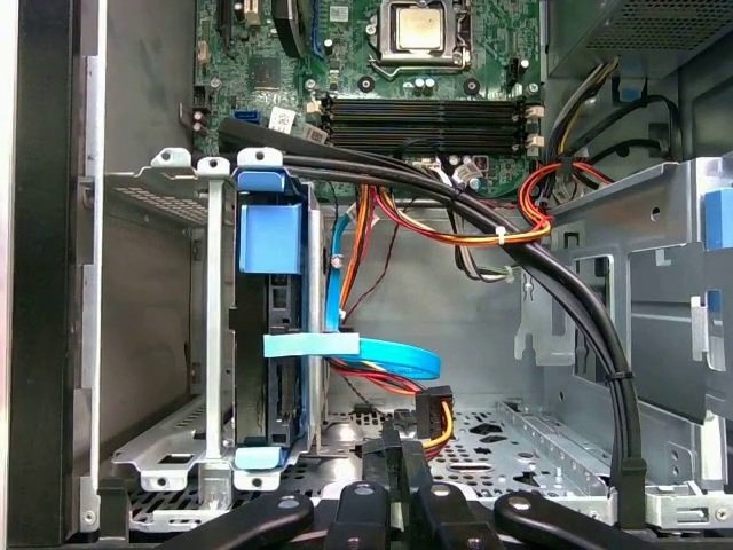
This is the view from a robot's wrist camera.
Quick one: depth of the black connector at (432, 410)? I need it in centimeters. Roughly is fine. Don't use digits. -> nineteen centimetres
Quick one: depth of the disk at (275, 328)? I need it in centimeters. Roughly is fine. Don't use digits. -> eighteen centimetres
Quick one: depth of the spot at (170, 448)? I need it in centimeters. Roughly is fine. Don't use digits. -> nineteen centimetres
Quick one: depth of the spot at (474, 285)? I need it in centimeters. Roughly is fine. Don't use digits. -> thirty-three centimetres
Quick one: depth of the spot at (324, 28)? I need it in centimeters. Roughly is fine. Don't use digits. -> thirty-two centimetres
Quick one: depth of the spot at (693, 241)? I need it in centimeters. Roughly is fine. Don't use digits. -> eighteen centimetres
